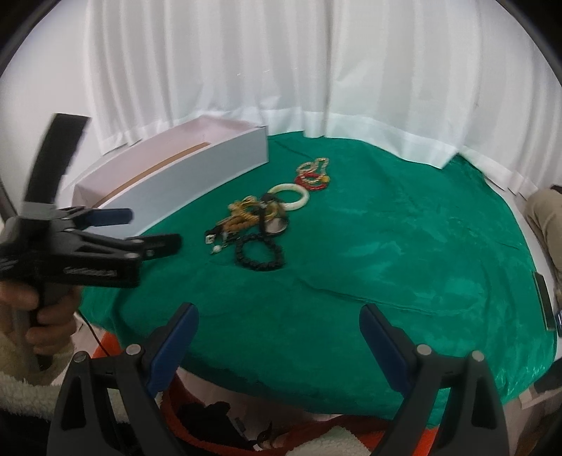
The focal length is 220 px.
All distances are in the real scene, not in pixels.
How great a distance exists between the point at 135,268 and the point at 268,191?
338 millimetres

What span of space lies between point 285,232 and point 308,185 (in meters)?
0.146

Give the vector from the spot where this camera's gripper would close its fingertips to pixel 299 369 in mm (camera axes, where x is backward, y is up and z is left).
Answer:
(-75, -102, -22)

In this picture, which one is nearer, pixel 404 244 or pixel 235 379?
pixel 235 379

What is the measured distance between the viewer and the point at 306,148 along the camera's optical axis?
1.902 feet

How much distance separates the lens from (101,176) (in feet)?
1.481

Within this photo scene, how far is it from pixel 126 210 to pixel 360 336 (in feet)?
1.011

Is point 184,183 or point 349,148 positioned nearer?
point 184,183

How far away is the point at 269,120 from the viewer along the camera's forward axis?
0.635 meters

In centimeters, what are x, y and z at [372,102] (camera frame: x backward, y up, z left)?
(-51.3, 42.5, -28.9)

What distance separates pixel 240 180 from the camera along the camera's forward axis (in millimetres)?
468

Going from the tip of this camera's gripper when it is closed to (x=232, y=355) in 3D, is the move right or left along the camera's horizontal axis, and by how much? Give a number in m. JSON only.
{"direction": "left", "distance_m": 0.052}

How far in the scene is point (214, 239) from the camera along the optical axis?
34.2cm

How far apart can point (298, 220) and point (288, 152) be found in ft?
0.961

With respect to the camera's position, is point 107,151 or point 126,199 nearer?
point 126,199

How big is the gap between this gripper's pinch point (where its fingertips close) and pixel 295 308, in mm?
133

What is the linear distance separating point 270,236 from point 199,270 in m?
0.121

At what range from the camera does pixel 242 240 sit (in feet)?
1.089

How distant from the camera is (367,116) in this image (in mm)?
553

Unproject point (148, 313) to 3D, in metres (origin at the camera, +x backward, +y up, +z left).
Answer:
(-0.249, -0.100, 0.180)

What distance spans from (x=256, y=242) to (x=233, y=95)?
63.0cm

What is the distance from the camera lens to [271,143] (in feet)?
2.033

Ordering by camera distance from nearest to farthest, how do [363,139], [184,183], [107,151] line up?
[184,183], [363,139], [107,151]

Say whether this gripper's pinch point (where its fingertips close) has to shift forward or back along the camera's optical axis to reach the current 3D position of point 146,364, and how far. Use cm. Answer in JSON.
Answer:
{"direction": "back", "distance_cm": 7.0}

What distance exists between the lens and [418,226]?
34.1cm

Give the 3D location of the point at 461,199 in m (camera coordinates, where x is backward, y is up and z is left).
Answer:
(-0.397, 0.109, -0.471)

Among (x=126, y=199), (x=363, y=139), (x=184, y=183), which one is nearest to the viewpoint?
(x=126, y=199)
